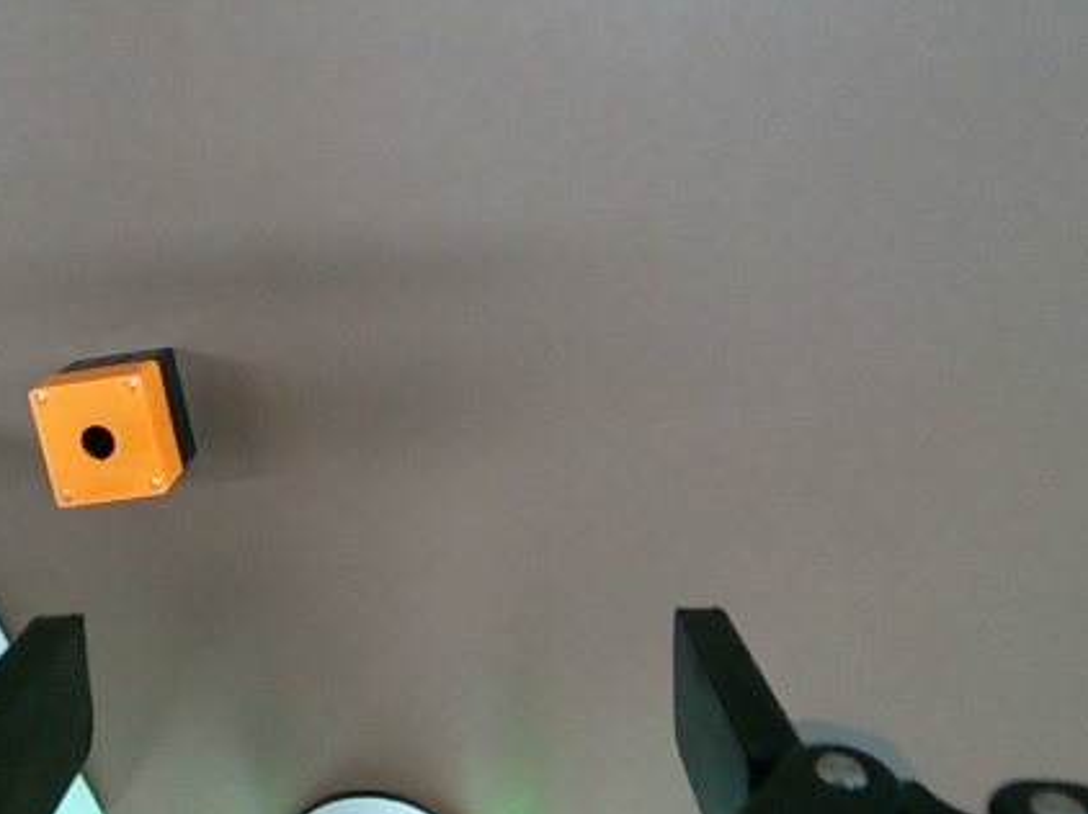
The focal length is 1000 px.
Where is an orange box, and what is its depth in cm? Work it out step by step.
Position in the image: (112, 416)
Edge pixels: (41, 444), (187, 413)
Span in the image = sqrt((187 - 41)^2 + (444 - 413)^2) = 149 px
Actual span ≈ 9.0 cm
Distance from the camera = focal length * actual span / span in the image = 1000 * 9.0 / 149 = 60.4 cm
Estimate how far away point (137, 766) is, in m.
0.723
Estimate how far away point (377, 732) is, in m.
0.707
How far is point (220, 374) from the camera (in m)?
0.660
